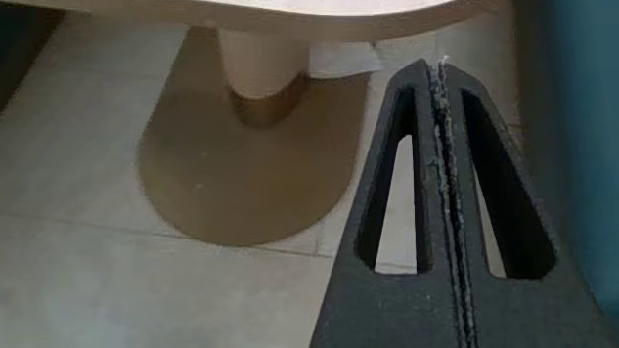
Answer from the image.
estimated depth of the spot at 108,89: 127.0 cm
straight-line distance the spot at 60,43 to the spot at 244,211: 56.5 cm
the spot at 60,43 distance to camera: 133.8 cm
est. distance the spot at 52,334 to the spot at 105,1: 79.1 cm
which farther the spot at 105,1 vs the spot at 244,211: the spot at 244,211
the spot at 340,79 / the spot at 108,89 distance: 45.4 cm
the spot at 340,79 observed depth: 127.5 cm
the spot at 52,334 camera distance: 101.6 cm
